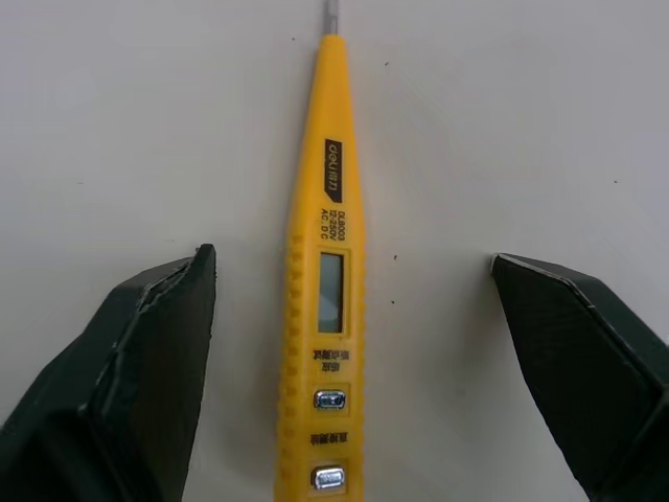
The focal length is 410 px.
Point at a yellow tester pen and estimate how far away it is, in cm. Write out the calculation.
Pixel: (325, 313)
Endpoints: (288, 250), (364, 251)
Size in pixels = √((364 − 288)² + (251 − 250)²) = 76 px
Physical size ≈ 1.7 cm
Depth = focal length × physical size ÷ size in pixels = 410 × 1.7 ÷ 76 = 9.2 cm
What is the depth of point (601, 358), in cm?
6.4
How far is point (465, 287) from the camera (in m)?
0.102
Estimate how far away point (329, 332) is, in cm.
8.6
